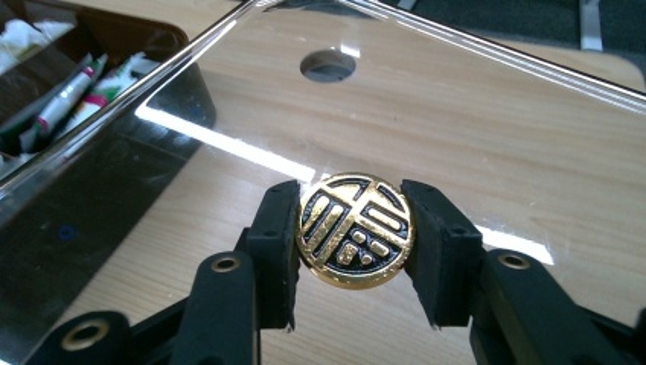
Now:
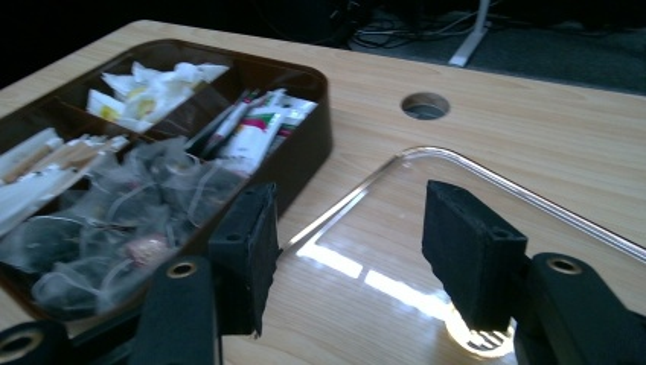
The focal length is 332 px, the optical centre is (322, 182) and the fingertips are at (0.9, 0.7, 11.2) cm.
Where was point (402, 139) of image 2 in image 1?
[297, 107]
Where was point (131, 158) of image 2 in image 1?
out of view
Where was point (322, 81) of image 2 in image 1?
[183, 40]
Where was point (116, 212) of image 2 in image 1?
out of view
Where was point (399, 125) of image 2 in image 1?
[296, 91]
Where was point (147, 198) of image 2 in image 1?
out of view
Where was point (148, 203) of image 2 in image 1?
out of view
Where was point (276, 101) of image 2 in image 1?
[129, 69]
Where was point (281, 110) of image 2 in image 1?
[129, 82]
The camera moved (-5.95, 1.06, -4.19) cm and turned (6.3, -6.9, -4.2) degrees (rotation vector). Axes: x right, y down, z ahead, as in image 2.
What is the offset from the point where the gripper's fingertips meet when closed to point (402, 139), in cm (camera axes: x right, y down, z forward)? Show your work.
In image 1: (297, 107)
Lens distortion: small
With the camera's turn undone = (297, 107) rotated by (-6.3, 6.9, 4.2) degrees = (341, 145)
Disparity in x = 341 − 402 = -61 px
Pixels from centre = 341 − 322 = 19 px
Depth = (focal length × move right − pixels from centre × move ahead) / disparity = (332 × (-5.95) − 19 × (-4.19)) / (-61) = (-1975.4 − (-79.61)) / (-61) = -1895.79 / (-61) = 31.1 cm
Right of the camera = (x − centre x) × depth / focal length = (402 − 322) × 31.1 / 332 = 7.5 cm
Down from the camera = (y − centre y) × depth / focal length = (139 − 182) × 31.1 / 332 = -4.0 cm
Offset = (right, down, depth) − fingertips = (7.5, -4.0, 31.1) − (0.9, 0.7, 11.2) = (6.6, -4.7, 19.9) cm
Would closing now pinch that exact spot? no
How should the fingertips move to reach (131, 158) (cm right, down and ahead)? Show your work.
In image 1: out of view, so can't triangulate
Estimated depth ≈ 24.3 cm
Right of the camera = (x − centre x) × depth / focal length = (131 − 322) × 24.3 / 332 = -14.0 cm
Down from the camera = (y − centre y) × depth / focal length = (158 − 182) × 24.3 / 332 = -1.8 cm
Offset = (right, down, depth) − fingertips = (-14.0, -1.8, 24.3) − (0.9, 0.7, 11.2) = (-14.9, -2.5, 13.1) cm
Would closing now pinch that exact spot? no
